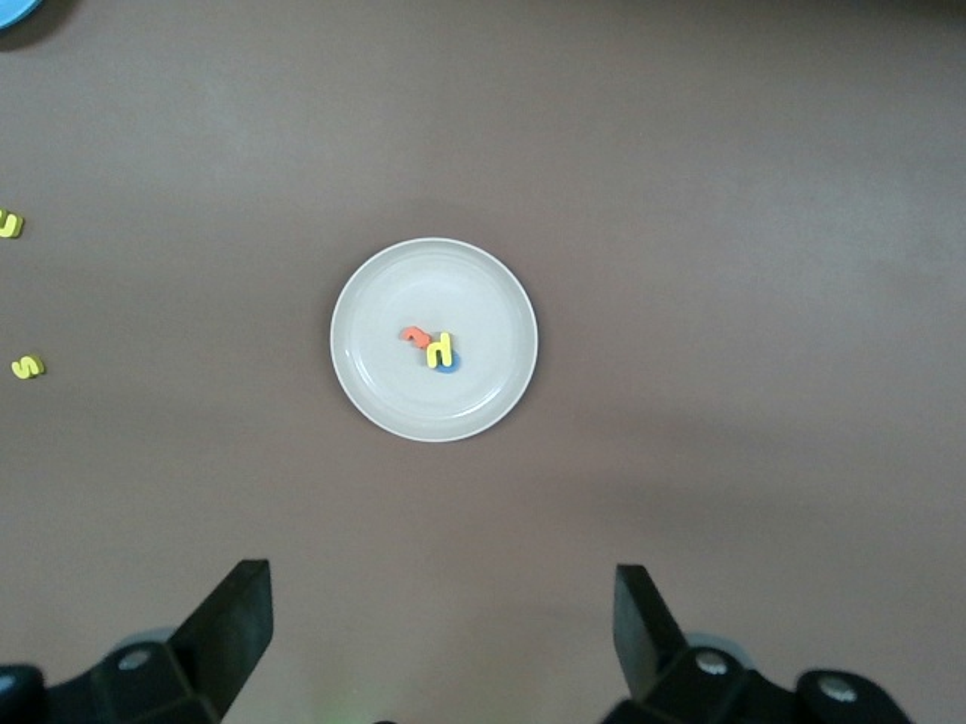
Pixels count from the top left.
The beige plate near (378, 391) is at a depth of 58.4 cm.
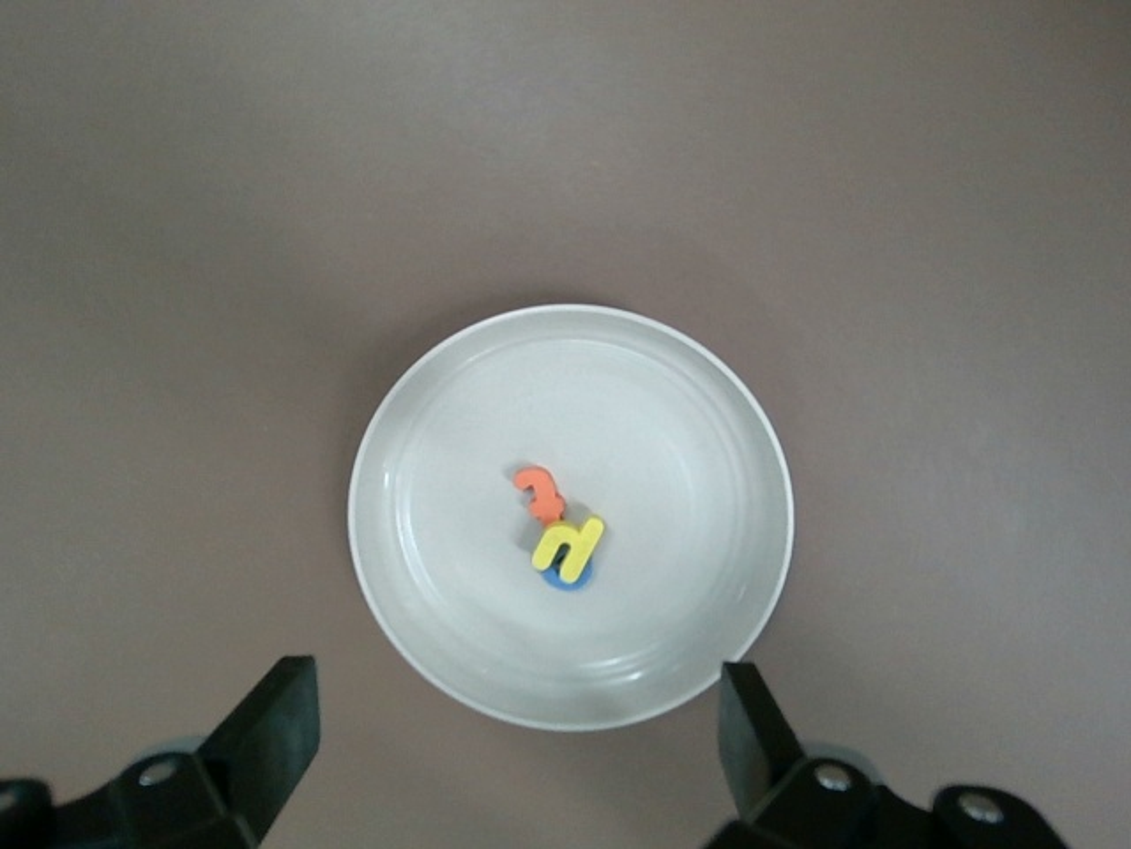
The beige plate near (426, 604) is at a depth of 33.0 cm.
